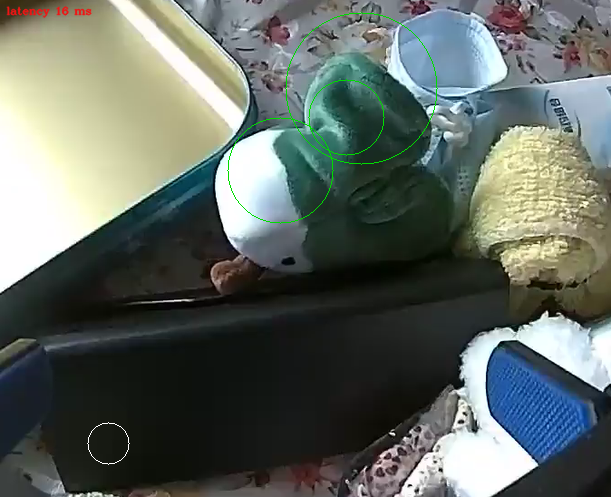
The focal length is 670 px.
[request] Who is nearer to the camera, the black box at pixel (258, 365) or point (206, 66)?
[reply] black box at pixel (258, 365)
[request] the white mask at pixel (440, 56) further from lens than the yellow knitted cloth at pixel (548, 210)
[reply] yes
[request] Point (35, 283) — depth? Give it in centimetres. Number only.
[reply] 21.3
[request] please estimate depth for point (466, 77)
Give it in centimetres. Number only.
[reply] 24.7
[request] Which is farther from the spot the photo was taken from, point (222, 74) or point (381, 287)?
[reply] point (222, 74)
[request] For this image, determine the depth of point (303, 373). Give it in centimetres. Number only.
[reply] 21.3
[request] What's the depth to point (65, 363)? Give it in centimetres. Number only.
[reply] 19.7
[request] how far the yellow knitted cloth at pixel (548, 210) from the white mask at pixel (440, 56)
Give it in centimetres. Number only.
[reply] 8.4
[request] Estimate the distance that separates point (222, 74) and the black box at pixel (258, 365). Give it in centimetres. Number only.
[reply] 12.7
